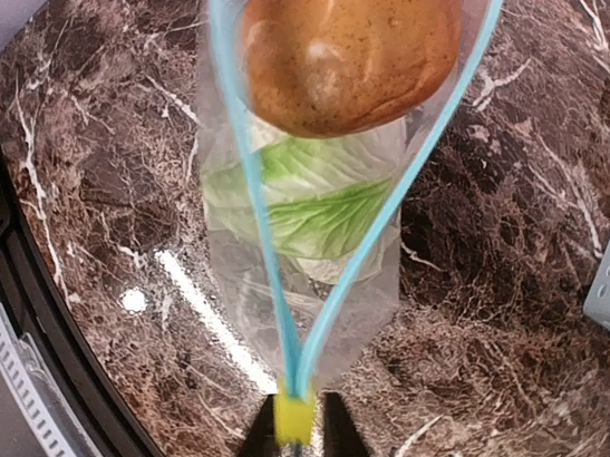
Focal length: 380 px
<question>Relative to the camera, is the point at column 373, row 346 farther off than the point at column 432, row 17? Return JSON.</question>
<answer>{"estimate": true}</answer>
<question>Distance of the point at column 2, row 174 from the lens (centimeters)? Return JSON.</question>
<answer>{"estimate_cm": 31.5}</answer>
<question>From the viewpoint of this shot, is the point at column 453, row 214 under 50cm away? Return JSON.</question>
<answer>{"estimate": true}</answer>
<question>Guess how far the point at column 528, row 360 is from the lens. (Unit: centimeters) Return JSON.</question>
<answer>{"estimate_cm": 21.3}</answer>
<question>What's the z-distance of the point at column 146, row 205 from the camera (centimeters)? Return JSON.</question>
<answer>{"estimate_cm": 27.6}</answer>
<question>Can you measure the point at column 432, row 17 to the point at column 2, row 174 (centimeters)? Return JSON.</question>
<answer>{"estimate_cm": 42.1}</answer>
